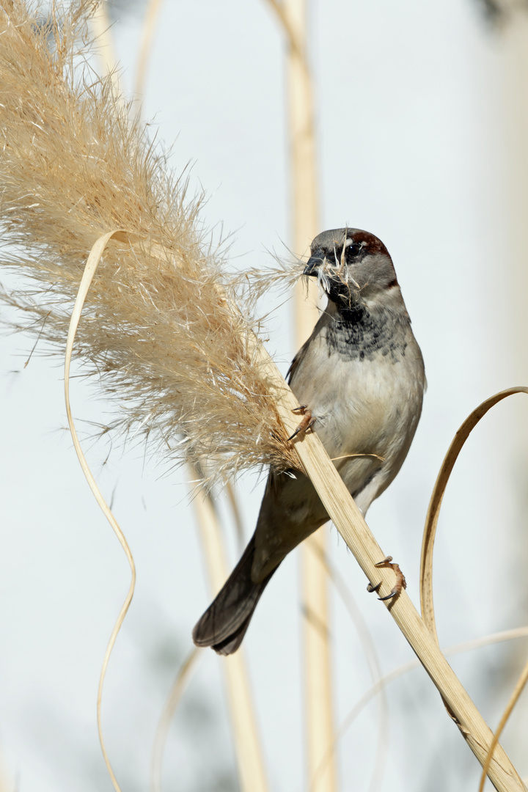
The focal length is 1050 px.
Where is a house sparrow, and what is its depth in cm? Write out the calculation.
Position in the image: (341, 408)
Opposite edges: (230, 653), (391, 263)
Apparent size = √((391 - 230)² + (653 - 263)²) = 422 px
Real size ≈ 13.5 cm
Distance from the camera = focal length × real size / apparent size = 1050 × 13.5 / 422 = 33.6 cm
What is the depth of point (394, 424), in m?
0.338
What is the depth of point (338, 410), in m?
0.329
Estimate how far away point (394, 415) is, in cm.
33.5
